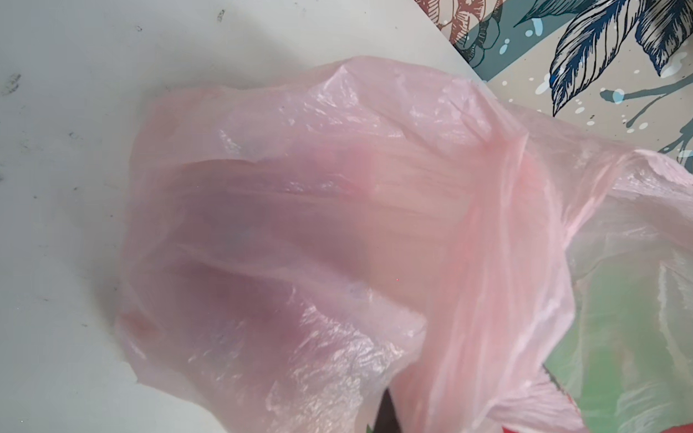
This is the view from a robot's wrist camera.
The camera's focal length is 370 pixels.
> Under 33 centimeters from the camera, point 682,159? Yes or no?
no
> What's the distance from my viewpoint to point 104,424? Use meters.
0.187 meters
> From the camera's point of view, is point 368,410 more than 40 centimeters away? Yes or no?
no
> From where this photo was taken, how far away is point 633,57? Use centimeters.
49.4 centimeters
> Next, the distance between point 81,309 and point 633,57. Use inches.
26.8 inches
